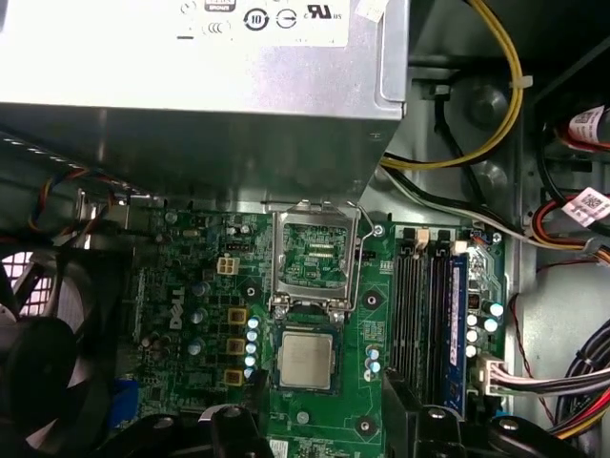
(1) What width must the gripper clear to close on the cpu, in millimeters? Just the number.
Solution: 30
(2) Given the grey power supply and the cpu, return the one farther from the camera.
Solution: cpu
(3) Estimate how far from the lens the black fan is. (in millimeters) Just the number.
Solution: 138
